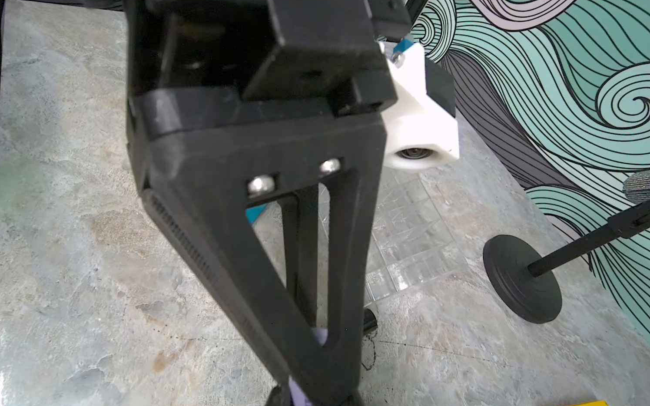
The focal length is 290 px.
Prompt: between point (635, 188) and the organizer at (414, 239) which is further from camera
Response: point (635, 188)

